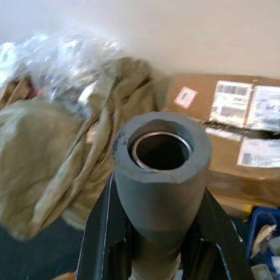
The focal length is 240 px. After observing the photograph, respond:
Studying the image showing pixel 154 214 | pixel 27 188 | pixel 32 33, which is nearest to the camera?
pixel 154 214

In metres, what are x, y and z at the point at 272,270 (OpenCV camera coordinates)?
(0.382, 0.376, 0.694)

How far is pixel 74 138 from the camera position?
0.675 metres

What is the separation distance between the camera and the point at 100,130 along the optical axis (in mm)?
633

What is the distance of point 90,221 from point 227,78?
75.5 centimetres

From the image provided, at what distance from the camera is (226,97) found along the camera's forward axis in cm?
72.3

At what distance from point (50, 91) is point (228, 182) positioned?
623mm

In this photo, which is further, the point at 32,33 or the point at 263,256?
the point at 32,33

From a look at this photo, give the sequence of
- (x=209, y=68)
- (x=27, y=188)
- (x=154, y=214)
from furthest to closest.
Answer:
(x=209, y=68), (x=27, y=188), (x=154, y=214)

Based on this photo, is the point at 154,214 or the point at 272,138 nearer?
the point at 154,214

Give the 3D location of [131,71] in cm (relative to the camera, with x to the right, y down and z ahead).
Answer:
(-2.6, -20.9, 71.6)

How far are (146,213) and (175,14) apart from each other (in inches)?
26.76

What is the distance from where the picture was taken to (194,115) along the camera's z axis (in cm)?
72.3

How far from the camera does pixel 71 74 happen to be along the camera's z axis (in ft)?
2.434

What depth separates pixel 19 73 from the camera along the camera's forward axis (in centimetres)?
84.6

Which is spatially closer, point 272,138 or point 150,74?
point 272,138

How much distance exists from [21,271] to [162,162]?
1067 millimetres

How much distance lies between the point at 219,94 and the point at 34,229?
2.152ft

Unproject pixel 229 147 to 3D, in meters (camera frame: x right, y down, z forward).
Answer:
(0.240, 0.020, 0.642)

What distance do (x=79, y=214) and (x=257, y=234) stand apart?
1.778 ft

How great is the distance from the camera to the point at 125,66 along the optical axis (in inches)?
27.74

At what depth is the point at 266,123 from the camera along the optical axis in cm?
67.4

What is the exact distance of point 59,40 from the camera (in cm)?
79.2
